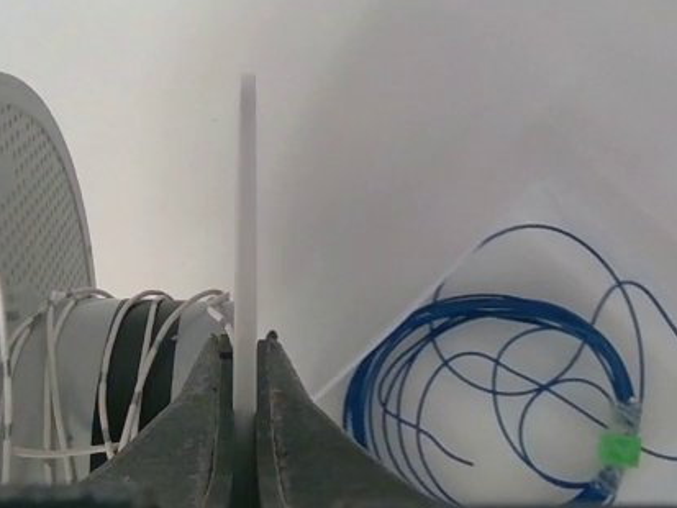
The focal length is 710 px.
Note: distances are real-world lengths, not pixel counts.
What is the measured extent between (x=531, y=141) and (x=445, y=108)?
5.1cm

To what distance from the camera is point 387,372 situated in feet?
1.227

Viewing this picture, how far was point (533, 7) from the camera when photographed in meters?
0.431

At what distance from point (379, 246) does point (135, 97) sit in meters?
0.165

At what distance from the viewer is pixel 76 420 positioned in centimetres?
15.2

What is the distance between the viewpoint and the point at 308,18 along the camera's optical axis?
41.9 cm

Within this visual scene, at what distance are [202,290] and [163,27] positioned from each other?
0.162m

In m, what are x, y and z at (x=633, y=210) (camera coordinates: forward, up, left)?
(0.408, 0.023, -0.159)

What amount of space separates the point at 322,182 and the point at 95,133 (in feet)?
0.436

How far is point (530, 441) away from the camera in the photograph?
37.3cm

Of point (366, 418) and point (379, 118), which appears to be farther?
point (379, 118)

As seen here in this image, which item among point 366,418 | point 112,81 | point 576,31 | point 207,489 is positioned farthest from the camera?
point 576,31

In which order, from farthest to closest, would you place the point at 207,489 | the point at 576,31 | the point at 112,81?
the point at 576,31
the point at 112,81
the point at 207,489

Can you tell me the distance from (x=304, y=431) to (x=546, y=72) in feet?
1.223

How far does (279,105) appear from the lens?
40.6cm

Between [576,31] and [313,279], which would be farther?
[576,31]

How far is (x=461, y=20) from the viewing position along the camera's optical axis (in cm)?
42.6

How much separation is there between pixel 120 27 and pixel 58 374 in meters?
0.308

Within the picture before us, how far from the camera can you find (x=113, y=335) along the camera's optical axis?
0.526 ft

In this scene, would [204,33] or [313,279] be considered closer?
[313,279]

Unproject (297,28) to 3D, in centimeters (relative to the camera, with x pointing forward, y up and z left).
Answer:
(41.7, 13.2, 2.5)

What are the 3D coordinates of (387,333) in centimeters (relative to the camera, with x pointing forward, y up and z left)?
(38.0, -4.2, -2.5)

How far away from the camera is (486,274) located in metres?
0.394
